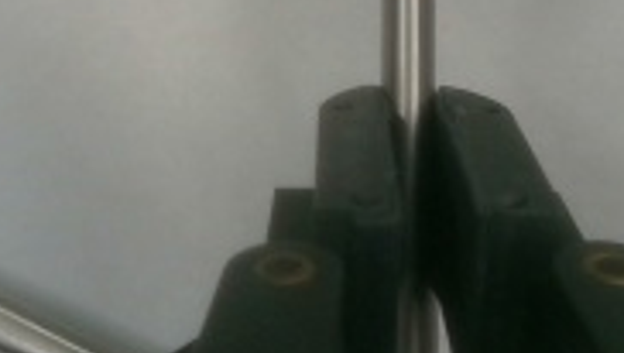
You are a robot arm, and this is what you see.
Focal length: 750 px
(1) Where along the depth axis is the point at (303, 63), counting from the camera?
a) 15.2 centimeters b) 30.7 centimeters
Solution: a
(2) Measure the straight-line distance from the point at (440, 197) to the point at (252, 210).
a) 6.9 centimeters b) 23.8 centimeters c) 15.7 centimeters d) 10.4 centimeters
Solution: a
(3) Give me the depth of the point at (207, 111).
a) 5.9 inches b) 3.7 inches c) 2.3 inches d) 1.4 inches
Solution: a
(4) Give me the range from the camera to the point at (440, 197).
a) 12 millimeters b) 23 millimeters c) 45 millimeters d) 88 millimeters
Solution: d
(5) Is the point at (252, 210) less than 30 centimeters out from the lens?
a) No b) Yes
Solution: b
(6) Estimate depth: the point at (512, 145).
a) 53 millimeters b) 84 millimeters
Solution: b
